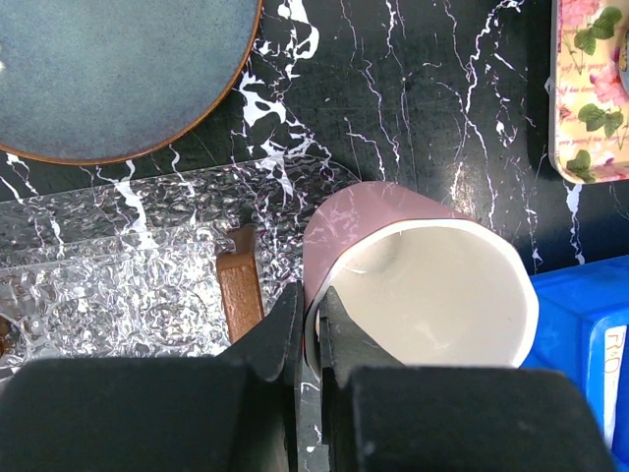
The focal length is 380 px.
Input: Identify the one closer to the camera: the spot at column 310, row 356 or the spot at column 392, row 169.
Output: spot at column 310, row 356
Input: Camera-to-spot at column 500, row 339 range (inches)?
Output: 6
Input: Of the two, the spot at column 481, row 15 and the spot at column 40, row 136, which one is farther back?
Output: spot at column 481, row 15
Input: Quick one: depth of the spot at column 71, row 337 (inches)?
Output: 8
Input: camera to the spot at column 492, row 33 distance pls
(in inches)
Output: 10
